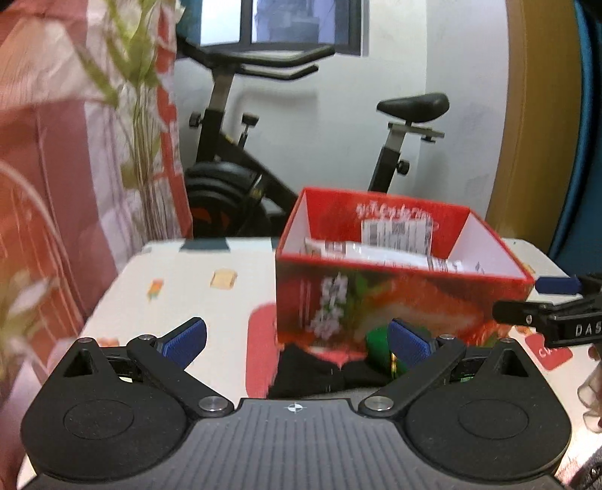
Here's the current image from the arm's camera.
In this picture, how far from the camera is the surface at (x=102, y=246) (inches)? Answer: Roughly 15.5 in.
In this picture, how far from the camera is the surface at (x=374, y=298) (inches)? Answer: Roughly 11.0 in.
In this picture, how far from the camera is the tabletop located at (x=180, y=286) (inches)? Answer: Roughly 17.0 in.
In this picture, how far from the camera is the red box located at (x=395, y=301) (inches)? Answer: Roughly 11.0 in.
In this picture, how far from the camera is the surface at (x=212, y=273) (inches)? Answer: Roughly 18.5 in.
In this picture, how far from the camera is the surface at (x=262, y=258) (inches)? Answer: Roughly 20.4 in.
